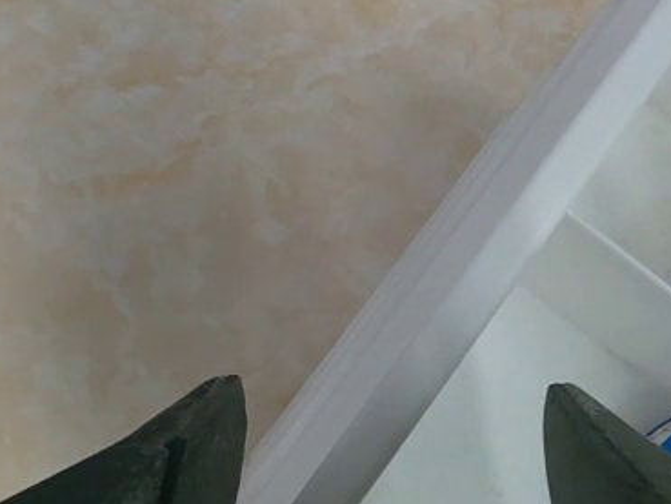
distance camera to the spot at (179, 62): 41.5 cm
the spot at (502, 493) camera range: 18.8 cm
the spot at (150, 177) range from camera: 40.4 cm
